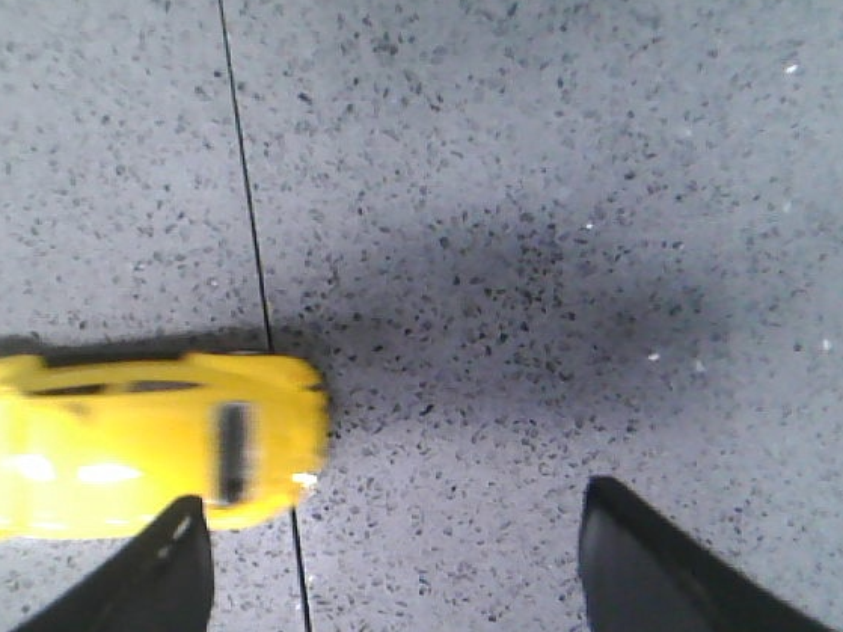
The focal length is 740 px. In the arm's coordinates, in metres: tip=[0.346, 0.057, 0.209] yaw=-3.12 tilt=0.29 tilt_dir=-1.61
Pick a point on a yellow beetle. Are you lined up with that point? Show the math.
Yellow beetle: at (110, 439)
Where the gripper would land: (400, 426)
Error right in the picture ≈ -0.073 m
Error up in the picture ≈ 0.005 m
Picture right, in the arm's axes = (cos(yaw), sin(yaw)) = (cos(-3.12), sin(-3.12)) = (-1.000, -0.022)
Picture up, in the arm's axes = (-sin(yaw), cos(yaw)) = (0.022, -1.000)
Move = error right × picture right + error up × picture up = -0.073 × (-1.000, -0.022) + 0.005 × (0.022, -1.000) = (0.073, -0.003) m
New position = tip + move = (0.346, 0.057) + (0.073, -0.003) = (0.419, 0.054) m
Distance to move = √(0.073² + (-0.003)²) = 0.073 m
Lined up (within 0.02 m)? 0.073 ≥ 0.02, so no
